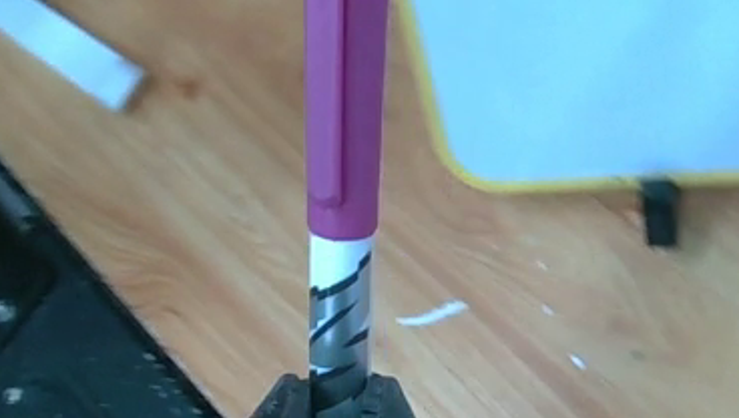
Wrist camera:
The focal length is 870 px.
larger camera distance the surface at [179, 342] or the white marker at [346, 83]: the surface at [179, 342]
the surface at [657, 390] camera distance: 353 millimetres
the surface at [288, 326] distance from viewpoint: 436 millimetres
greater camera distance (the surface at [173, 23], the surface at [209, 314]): the surface at [173, 23]
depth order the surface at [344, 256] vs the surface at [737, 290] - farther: the surface at [737, 290]
